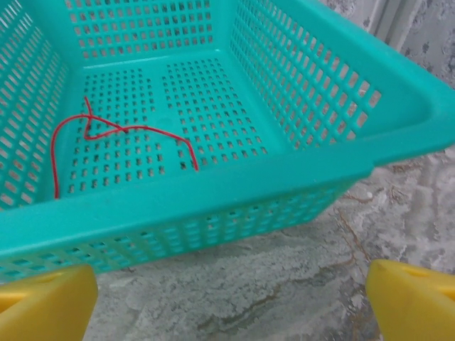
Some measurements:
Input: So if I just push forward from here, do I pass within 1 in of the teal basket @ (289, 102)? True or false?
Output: false
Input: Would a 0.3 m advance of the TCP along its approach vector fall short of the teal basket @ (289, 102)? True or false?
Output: false
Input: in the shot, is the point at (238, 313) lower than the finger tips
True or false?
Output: true
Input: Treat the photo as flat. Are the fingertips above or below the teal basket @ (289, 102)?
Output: below
